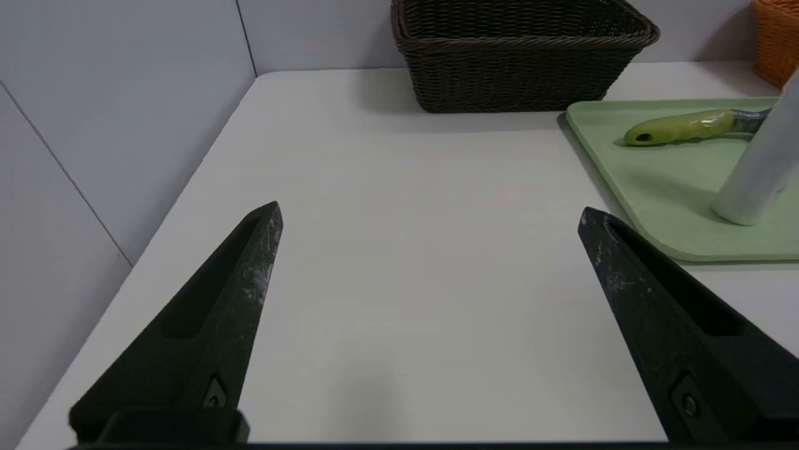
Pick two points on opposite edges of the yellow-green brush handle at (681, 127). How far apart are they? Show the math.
True span ≈ 12.0 cm
Edges: (625, 135), (735, 120)
Apparent span = √((735 - 625)² + (135 - 120)²) = 111 px
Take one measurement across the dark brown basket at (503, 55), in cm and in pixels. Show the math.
True span ≈ 25.4 cm
Edges: (404, 56), (633, 56)
Apparent span = 633 - 404 = 229 px
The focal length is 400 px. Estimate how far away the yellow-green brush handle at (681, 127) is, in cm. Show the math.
Depth = focal length · true span / apparent span = 400 · 12.0 / 111 = 43.2 cm
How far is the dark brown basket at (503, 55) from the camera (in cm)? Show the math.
Depth = focal length · true span / apparent span = 400 · 25.4 / 229 = 44.4 cm
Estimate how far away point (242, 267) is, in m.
0.092
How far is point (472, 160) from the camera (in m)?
0.432
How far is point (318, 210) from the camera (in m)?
0.379
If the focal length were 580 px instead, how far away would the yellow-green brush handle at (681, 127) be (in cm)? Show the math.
Depth = focal length · true span / apparent span = 580 · 12.0 / 111 = 62.7 cm
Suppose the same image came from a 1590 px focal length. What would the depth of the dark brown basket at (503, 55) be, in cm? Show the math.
Depth = focal length · true span / apparent span = 1590 · 25.4 / 229 = 176.4 cm
